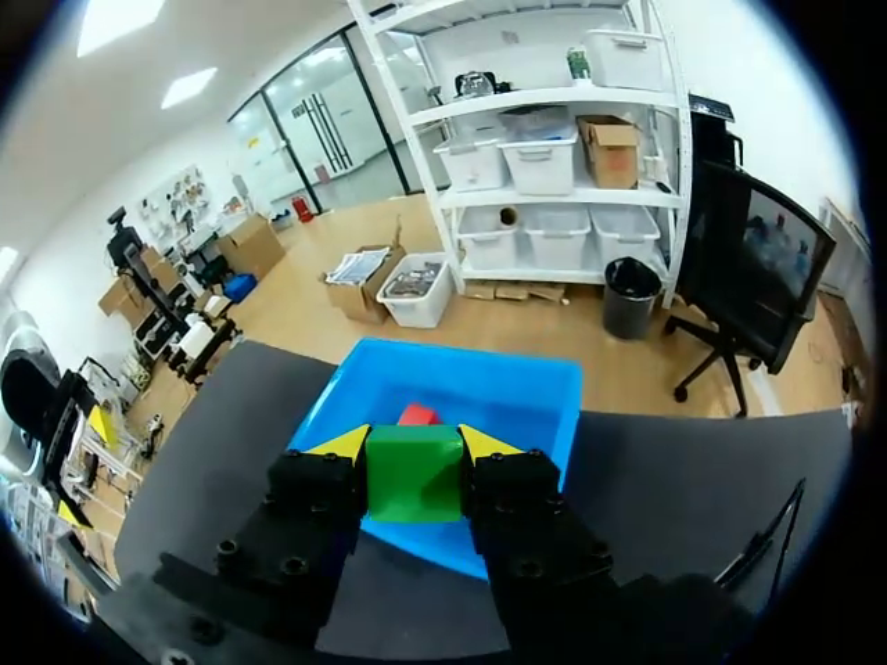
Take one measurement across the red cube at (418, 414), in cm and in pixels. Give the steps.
True size ≈ 3.3 cm
Endpoints: (402, 414), (437, 414)
Apparent size = 437 − 402 = 35 px
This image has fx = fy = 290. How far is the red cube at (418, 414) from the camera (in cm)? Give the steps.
Distance from the camera = focal length × true size / apparent size = 290 × 3.3 / 35 = 27.3 cm
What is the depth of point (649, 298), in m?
0.86
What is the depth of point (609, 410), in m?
0.88
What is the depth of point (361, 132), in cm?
282.8
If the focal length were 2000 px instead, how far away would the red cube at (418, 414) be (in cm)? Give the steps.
Distance from the camera = focal length × true size / apparent size = 2000 × 3.3 / 35 = 188.6 cm
